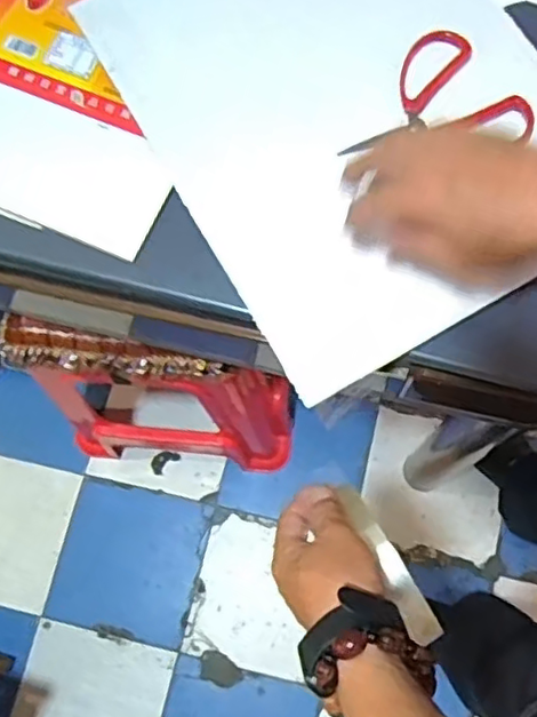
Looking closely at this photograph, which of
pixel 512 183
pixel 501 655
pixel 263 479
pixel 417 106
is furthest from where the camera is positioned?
pixel 263 479

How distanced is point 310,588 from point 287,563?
34mm

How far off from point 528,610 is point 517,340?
81.9 cm

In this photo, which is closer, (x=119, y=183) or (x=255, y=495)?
(x=119, y=183)

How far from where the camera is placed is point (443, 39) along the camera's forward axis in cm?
55.3

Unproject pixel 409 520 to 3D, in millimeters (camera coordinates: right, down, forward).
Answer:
(245, 281, 1205)

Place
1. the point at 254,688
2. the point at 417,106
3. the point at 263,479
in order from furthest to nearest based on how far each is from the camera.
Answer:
the point at 263,479, the point at 254,688, the point at 417,106

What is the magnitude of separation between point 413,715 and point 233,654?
911mm

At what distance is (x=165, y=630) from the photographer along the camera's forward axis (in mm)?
1193

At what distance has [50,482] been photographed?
49.48 inches

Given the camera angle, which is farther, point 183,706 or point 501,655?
point 183,706

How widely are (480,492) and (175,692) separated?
61.5cm

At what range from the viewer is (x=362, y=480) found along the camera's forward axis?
1269 millimetres

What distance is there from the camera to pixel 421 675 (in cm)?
38.0

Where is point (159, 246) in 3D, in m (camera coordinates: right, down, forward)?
(-0.084, -0.086, 0.540)

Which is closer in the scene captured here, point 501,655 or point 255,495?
point 501,655

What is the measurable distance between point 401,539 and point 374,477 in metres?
0.117

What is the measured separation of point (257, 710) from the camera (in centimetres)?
114.2

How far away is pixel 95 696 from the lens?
3.808ft

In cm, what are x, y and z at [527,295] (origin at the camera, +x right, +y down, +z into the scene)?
(18.9, -4.6, 50.5)

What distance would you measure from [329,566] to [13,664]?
3.210ft

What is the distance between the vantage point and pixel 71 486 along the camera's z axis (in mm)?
1255

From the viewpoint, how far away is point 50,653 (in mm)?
1182
